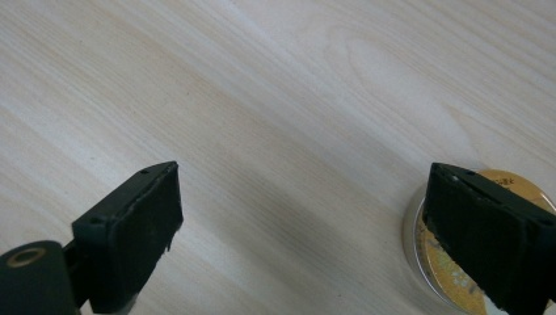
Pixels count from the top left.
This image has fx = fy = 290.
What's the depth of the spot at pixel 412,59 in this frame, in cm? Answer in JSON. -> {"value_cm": 17}
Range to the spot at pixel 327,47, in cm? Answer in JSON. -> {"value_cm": 17}
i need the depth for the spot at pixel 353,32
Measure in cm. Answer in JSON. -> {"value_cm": 17}
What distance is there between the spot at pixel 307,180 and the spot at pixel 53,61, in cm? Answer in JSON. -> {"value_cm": 16}
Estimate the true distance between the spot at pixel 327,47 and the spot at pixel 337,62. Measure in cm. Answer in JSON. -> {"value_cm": 1}
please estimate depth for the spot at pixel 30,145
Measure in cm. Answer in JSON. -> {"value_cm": 16}
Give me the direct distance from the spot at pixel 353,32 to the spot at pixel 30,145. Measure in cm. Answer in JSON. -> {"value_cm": 19}
